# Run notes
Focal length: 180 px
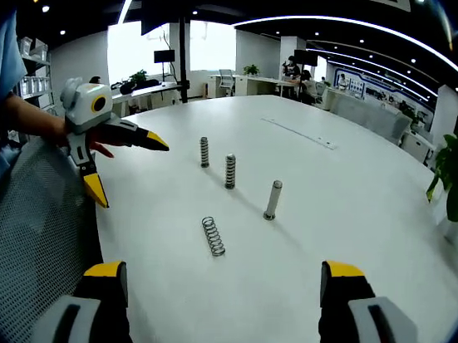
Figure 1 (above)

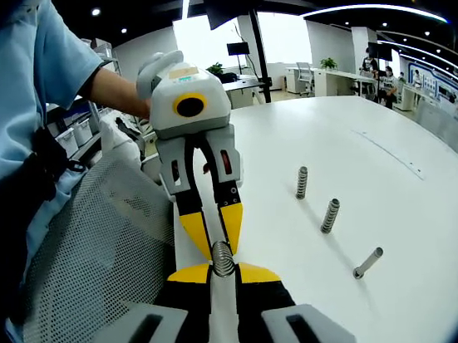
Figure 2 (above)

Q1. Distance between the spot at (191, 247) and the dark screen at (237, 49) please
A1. approximately 427.0 centimetres

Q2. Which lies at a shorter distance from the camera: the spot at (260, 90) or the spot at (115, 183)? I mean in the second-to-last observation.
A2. the spot at (115, 183)

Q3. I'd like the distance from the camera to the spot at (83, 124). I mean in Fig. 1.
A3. approximately 18.2 centimetres

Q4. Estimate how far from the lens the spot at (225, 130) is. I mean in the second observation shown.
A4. approximately 18.1 centimetres

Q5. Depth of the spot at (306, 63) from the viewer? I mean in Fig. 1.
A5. approximately 279.9 centimetres

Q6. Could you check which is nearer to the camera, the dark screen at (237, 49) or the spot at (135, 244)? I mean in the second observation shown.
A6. the spot at (135, 244)

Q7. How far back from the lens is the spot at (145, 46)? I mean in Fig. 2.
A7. approximately 321.3 centimetres

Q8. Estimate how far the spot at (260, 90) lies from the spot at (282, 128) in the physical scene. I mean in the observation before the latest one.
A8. approximately 379.1 centimetres

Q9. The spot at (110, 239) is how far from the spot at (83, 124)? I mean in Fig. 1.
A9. approximately 16.8 centimetres

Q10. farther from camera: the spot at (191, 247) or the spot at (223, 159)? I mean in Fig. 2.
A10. the spot at (191, 247)

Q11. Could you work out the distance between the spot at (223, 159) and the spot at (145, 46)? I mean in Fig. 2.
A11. approximately 486.2 centimetres

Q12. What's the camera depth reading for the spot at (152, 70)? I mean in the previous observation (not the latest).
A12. approximately 358.9 centimetres

